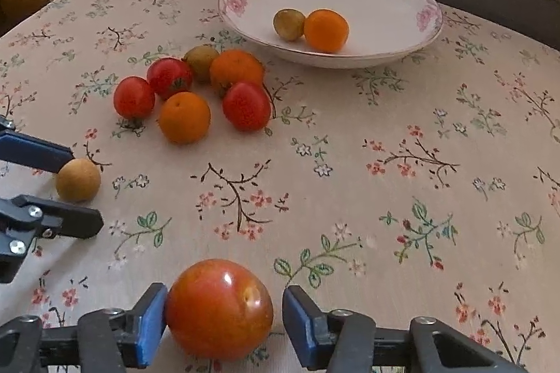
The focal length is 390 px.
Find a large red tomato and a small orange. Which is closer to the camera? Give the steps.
Large red tomato: pixel (219, 308), depth ≈ 12.1 cm
Small orange: pixel (325, 28), depth ≈ 24.8 cm
Compare the depths: 12.1 < 24.8
Closer to the camera: large red tomato
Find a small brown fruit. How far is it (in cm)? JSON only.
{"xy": [199, 58], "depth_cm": 25.6}
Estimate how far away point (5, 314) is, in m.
0.183
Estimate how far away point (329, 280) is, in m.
0.175
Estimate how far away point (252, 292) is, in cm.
12.6
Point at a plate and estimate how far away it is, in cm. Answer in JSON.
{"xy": [395, 18], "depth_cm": 27.8}
